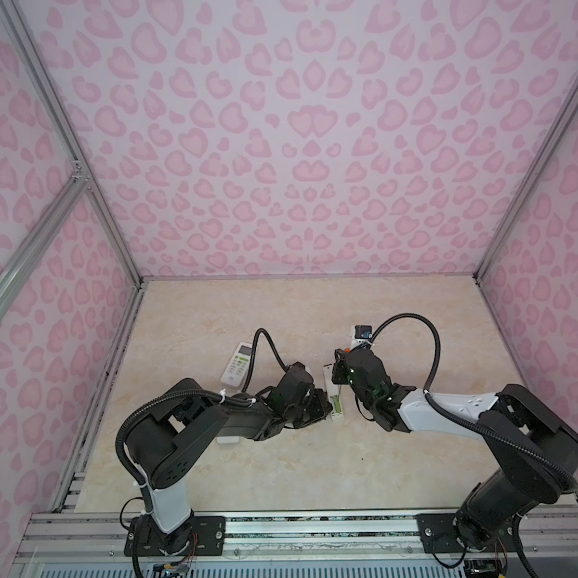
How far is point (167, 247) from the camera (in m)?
1.161
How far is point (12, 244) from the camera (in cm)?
73.3
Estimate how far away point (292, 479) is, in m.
0.824
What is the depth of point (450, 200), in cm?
105.3
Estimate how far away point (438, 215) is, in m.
1.095
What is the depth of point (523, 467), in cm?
46.2
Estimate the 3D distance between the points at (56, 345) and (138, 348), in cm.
22.5
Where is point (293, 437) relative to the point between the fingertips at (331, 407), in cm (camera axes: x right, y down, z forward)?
-9.5, 6.6, -2.6
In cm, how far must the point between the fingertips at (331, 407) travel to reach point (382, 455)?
16.1
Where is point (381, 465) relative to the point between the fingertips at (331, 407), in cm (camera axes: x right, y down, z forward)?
11.0, 11.7, -6.5
